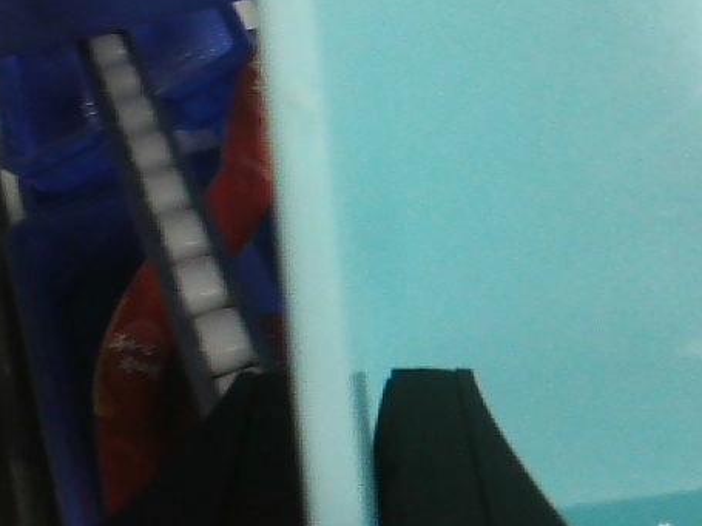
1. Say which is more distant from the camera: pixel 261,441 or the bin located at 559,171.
The bin located at 559,171.
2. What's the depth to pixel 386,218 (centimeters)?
18 centimeters.
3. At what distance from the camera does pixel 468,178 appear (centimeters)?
18 centimeters.
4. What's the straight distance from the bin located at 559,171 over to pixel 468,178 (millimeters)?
22 millimeters.
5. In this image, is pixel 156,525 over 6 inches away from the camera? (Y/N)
N.
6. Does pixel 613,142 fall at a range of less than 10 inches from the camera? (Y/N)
Y.
